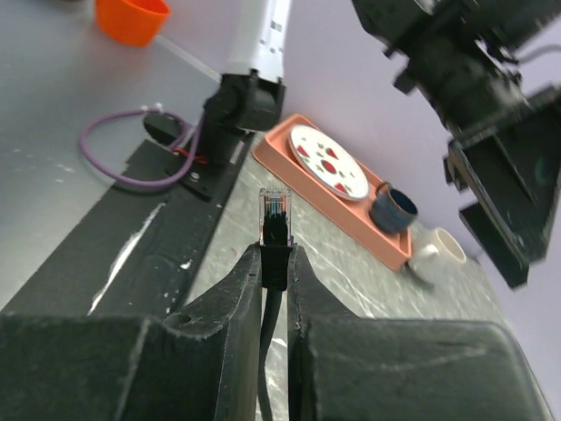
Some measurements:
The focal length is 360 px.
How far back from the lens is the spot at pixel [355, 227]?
About 0.642 m.

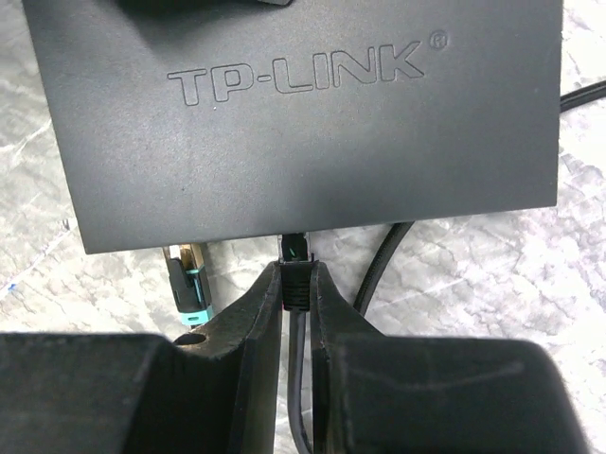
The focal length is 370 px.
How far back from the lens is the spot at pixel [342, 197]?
About 0.122 m.

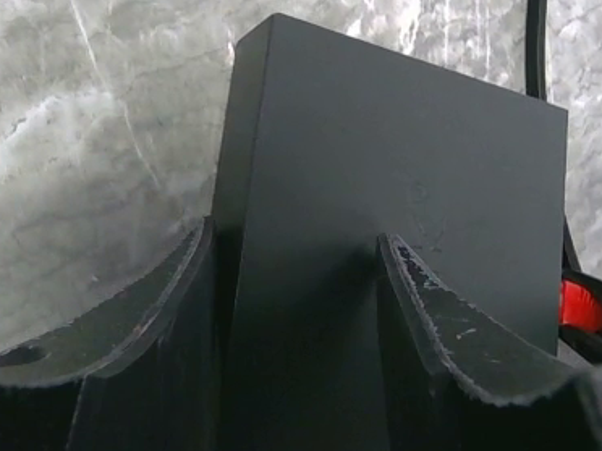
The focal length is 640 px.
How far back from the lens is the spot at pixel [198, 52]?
About 0.162 m.

